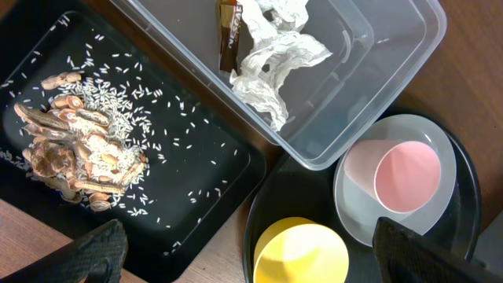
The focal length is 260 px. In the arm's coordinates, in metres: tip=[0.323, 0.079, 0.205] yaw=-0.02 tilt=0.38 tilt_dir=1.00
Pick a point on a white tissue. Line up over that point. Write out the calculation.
White tissue: at (288, 50)
Going straight down, the gripper lands at: (215, 146)
Error right in the picture: about 0.084 m
Error up in the picture: about 0.111 m
Picture right, in the arm's axes = (cos(yaw), sin(yaw)) = (cos(-0.02), sin(-0.02)) = (1.000, -0.020)
Picture up, in the arm's axes = (-sin(yaw), cos(yaw)) = (0.020, 1.000)
Move = error right * picture right + error up * picture up = 0.084 * (1.000, -0.020) + 0.111 * (0.020, 1.000) = (0.086, 0.109) m
Goal = tip + move = (0.323, 0.079) + (0.086, 0.109) = (0.409, 0.188) m
Length of the move = sqrt(0.086^2 + 0.109^2) = 0.139 m
Lined up before moving (within 0.02 m)? 0.139 >= 0.02, so no
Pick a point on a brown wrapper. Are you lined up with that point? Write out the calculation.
Brown wrapper: at (228, 12)
Going straight down, the gripper lands at: (215, 146)
Error right in the picture: about 0.012 m
Error up in the picture: about 0.139 m
Picture right, in the arm's axes = (cos(yaw), sin(yaw)) = (cos(-0.02), sin(-0.02)) = (1.000, -0.020)
Picture up, in the arm's axes = (-sin(yaw), cos(yaw)) = (0.020, 1.000)
Move = error right * picture right + error up * picture up = 0.012 * (1.000, -0.020) + 0.139 * (0.020, 1.000) = (0.015, 0.139) m
Goal = tip + move = (0.323, 0.079) + (0.015, 0.139) = (0.338, 0.218) m
Length of the move = sqrt(0.015^2 + 0.139^2) = 0.140 m
Lined up (within 0.02 m)? 0.140 >= 0.02, so no
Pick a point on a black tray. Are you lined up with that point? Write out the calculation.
Black tray: at (295, 192)
Going straight down, the gripper lands at: (215, 146)
Error right in the picture: about 0.104 m
Error up in the picture: about -0.064 m
Picture right, in the arm's axes = (cos(yaw), sin(yaw)) = (cos(-0.02), sin(-0.02)) = (1.000, -0.020)
Picture up, in the arm's axes = (-sin(yaw), cos(yaw)) = (0.020, 1.000)
Move = error right * picture right + error up * picture up = 0.104 * (1.000, -0.020) + (-0.064) * (0.020, 1.000) = (0.103, -0.066) m
Goal = tip + move = (0.323, 0.079) + (0.103, -0.066) = (0.426, 0.013) m
Length of the move = sqrt(0.103^2 + (-0.066)^2) = 0.122 m
Lined up (within 0.02 m)? 0.122 >= 0.02, so no
